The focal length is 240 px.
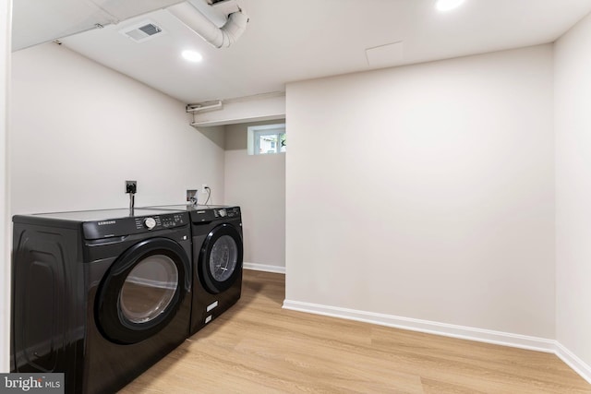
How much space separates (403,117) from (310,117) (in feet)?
2.73

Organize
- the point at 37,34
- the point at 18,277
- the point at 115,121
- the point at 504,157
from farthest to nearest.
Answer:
the point at 115,121 → the point at 504,157 → the point at 18,277 → the point at 37,34

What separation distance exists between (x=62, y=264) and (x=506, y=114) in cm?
305

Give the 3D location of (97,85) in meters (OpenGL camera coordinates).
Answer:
(-1.67, 0.94, -2.01)

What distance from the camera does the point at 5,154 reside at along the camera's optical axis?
0.55 meters

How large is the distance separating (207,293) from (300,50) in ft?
6.98

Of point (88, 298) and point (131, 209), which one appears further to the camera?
point (131, 209)

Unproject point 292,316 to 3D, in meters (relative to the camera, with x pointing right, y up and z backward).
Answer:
(-0.03, -1.12, -2.24)

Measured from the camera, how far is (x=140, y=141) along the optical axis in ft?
7.83

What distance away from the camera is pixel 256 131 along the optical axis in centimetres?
368

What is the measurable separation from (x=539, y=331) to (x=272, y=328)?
201 centimetres

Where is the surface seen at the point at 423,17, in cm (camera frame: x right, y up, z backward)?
(80, 113, -150)

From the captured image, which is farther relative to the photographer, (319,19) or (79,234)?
(319,19)

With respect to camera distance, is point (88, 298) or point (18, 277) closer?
point (88, 298)

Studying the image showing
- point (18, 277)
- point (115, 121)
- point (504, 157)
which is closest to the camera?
point (18, 277)

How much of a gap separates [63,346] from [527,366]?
2.80 metres

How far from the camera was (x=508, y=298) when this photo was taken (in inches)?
71.5

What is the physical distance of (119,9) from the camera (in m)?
1.08

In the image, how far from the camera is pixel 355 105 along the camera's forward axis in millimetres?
2188

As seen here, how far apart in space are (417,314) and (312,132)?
6.13ft

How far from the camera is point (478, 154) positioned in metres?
1.87

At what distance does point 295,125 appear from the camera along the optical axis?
7.80 ft

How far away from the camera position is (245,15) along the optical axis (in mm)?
1432
